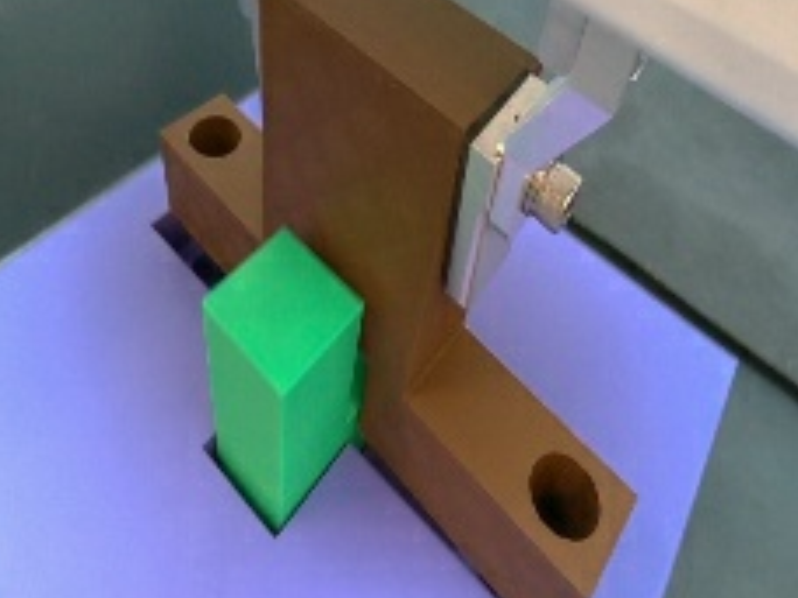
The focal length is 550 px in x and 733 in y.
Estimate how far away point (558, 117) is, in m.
0.10
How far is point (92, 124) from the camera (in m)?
0.29
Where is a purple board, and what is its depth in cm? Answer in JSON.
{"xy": [61, 410], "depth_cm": 17.7}
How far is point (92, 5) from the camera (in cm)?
27.6
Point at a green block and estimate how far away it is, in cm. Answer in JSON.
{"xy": [285, 333], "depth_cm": 13.6}
